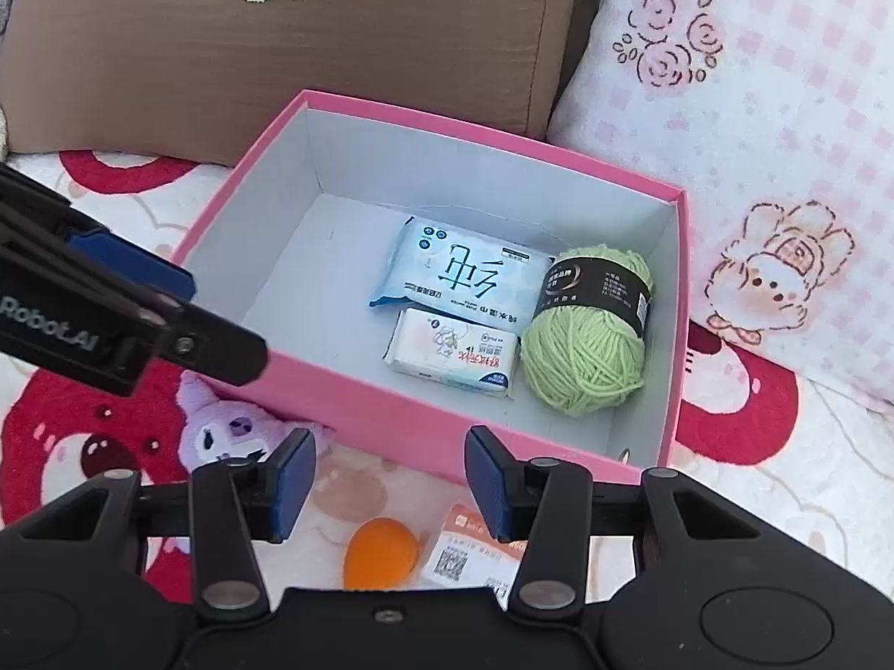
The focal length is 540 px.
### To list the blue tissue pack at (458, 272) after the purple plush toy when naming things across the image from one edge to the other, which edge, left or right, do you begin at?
left

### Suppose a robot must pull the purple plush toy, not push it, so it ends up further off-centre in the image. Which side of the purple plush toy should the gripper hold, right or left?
left

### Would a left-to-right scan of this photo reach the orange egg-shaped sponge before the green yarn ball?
yes

